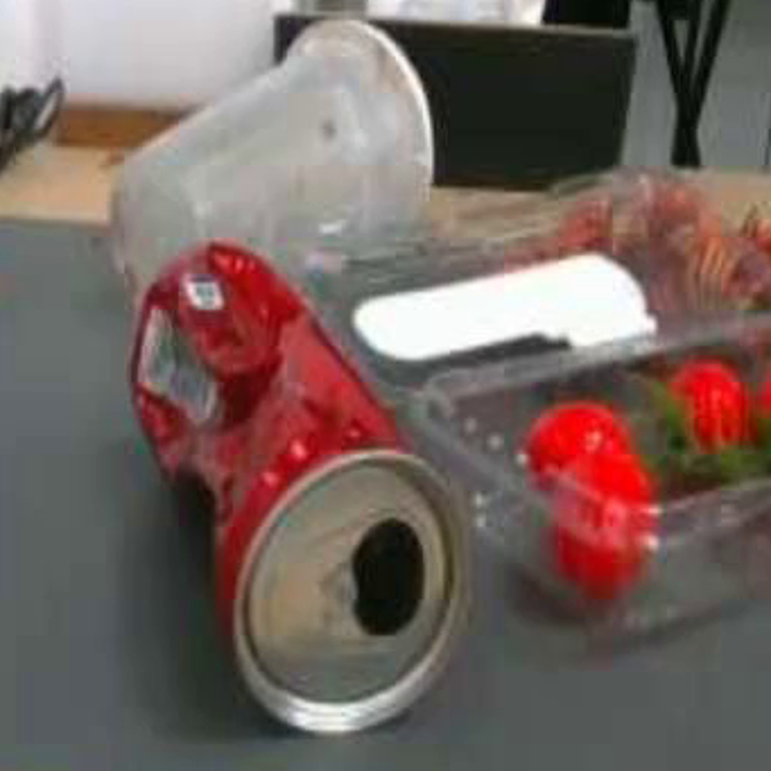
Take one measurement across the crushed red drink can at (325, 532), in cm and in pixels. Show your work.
Real size ≈ 13.2 cm
Opposite edges: (210, 245), (398, 712)
Size in pixels = √((398 - 210)² + (712 - 245)²) = 503 px
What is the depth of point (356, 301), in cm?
41.8
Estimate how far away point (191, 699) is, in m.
0.257
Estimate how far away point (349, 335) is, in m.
0.400
